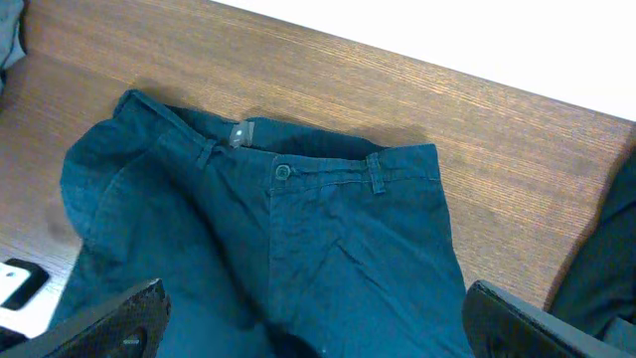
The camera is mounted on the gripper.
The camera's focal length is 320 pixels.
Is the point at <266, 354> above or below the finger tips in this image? The point at <266, 354> appears below the finger tips in the image.
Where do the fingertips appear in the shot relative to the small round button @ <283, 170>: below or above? In the shot, the fingertips are below the small round button @ <283, 170>.
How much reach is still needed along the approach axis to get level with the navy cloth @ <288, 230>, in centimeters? 22.9 centimeters from the fingertips.
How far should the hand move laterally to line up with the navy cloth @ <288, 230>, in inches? It comes to 1.2 inches to the left.
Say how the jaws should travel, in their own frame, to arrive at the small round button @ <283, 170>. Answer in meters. Move the gripper 0.037 meters to the left, 0.070 meters down and 0.257 meters forward.
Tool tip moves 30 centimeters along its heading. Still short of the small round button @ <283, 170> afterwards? No
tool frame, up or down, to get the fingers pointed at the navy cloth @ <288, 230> In the gripper's own frame, the vertical direction toward the navy cloth @ <288, 230> is down.
